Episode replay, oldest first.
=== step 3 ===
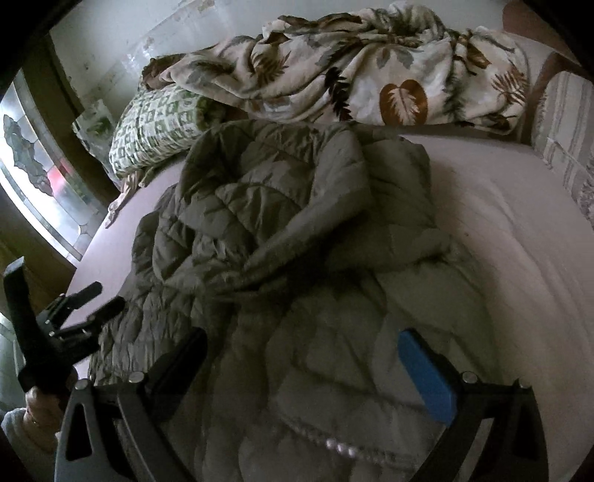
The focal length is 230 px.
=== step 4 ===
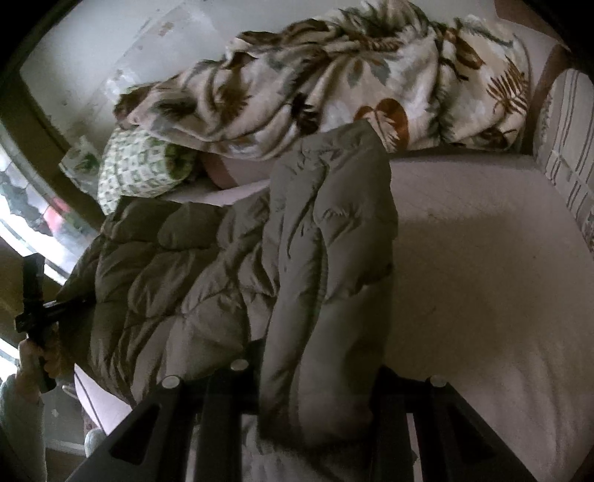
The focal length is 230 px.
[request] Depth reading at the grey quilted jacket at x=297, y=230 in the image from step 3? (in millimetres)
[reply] The depth is 188mm.
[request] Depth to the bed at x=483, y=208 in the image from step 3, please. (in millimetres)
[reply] Approximately 261mm.
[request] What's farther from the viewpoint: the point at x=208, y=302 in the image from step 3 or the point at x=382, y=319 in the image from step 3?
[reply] The point at x=208, y=302 in the image from step 3 is further.
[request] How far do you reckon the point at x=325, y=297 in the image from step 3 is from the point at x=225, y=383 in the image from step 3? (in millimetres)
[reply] Somewhere around 128mm.
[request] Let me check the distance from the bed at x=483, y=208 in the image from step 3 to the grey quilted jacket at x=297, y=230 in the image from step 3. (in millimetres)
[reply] Close to 298mm.
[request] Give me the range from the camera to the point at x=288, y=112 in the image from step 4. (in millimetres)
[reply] Roughly 384mm from the viewpoint.
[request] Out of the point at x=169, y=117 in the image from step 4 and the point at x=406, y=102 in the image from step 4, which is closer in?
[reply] That would be the point at x=406, y=102 in the image from step 4.
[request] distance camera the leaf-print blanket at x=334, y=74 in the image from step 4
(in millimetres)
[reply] About 330mm from the camera.
